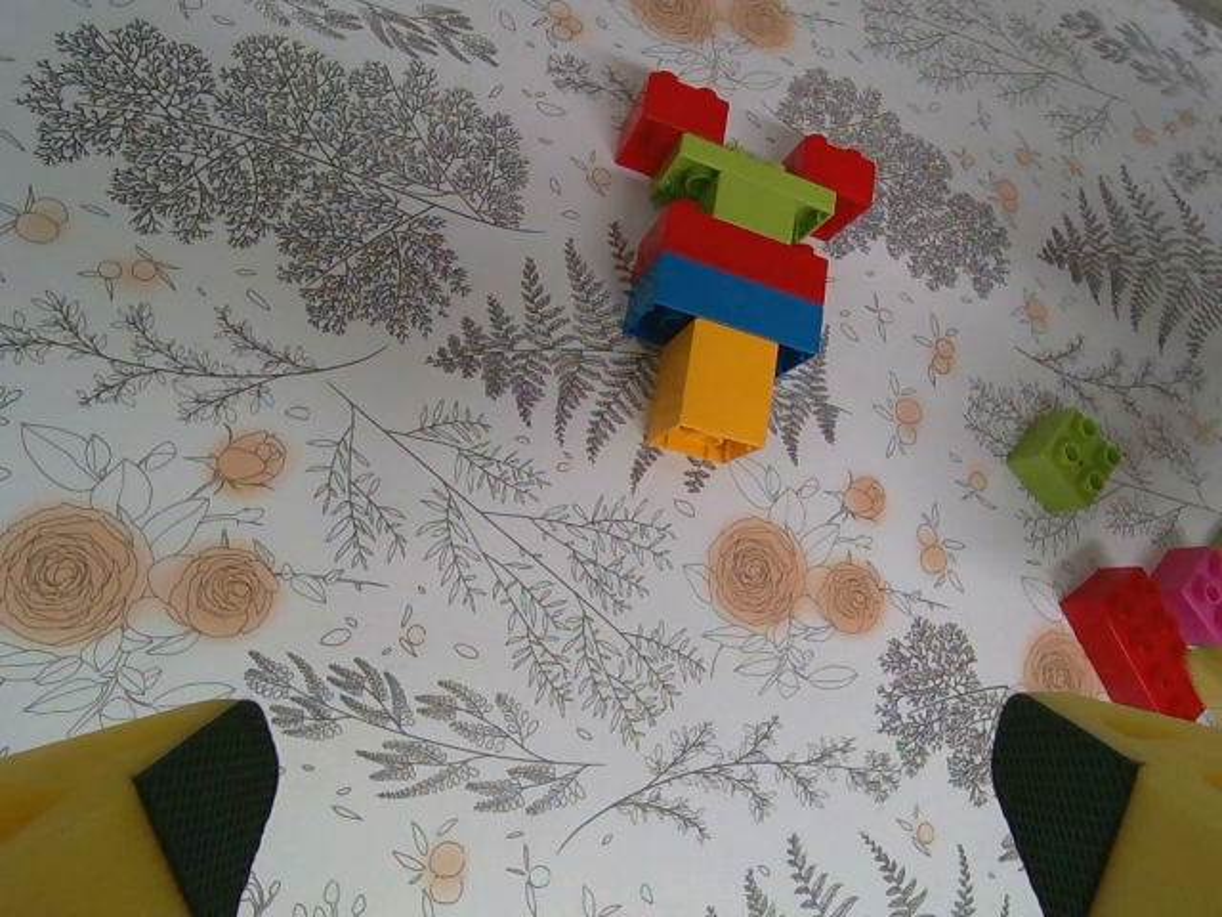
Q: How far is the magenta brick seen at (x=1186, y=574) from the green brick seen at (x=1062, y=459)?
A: roughly 8.4 centimeters
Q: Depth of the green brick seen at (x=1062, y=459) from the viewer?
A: roughly 30.0 centimeters
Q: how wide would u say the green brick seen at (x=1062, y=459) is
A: roughly 3.5 centimeters
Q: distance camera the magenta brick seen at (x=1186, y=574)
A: roughly 31.9 centimeters
